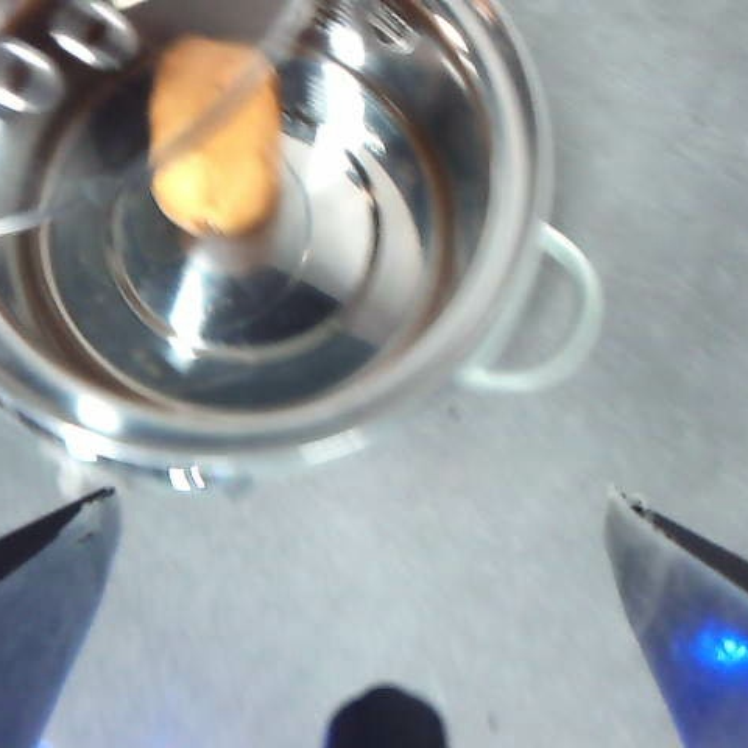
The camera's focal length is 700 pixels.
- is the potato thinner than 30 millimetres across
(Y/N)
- N
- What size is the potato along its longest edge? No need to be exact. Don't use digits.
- eighty-two millimetres
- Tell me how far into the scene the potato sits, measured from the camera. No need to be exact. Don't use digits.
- two hundred seventy-five millimetres
